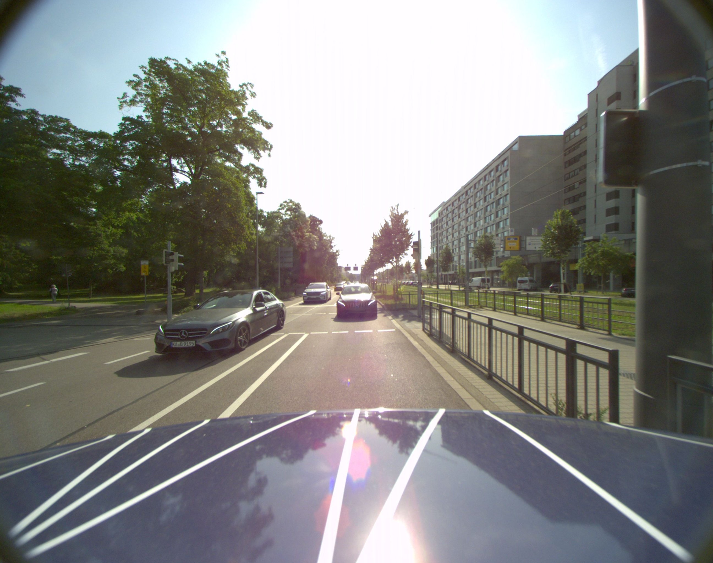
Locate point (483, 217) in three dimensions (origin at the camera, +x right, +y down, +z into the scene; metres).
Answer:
(34.35, -18.08, 68.16)

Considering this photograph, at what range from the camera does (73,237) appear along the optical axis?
46.7 feet

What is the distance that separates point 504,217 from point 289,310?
2379 inches

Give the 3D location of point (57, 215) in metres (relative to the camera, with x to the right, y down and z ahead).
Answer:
(-14.33, -3.27, 11.96)

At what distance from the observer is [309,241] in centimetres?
3205

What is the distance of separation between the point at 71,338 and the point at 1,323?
7199mm

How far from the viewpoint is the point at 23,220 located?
45.2 ft

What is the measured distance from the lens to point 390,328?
28.3ft

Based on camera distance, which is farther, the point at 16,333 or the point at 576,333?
the point at 16,333

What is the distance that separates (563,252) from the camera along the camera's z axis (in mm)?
19318

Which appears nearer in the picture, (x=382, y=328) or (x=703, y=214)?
(x=703, y=214)

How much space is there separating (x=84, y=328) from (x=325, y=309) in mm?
10569

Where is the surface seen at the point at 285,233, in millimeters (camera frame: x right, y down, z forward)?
(-8117, -5692, 28282)

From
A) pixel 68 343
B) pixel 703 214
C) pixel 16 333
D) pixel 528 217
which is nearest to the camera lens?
pixel 703 214

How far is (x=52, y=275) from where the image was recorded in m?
31.6

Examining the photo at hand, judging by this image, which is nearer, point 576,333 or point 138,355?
point 138,355

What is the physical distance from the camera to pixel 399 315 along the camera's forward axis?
37.5 feet

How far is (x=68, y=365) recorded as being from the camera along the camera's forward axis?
5.74 meters

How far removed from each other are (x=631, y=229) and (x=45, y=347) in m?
67.1

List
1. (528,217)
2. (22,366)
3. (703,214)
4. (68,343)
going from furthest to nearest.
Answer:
(528,217) > (68,343) > (22,366) > (703,214)

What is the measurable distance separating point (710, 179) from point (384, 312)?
11799 millimetres

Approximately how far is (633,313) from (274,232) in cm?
3193

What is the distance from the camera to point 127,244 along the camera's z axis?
1601 inches
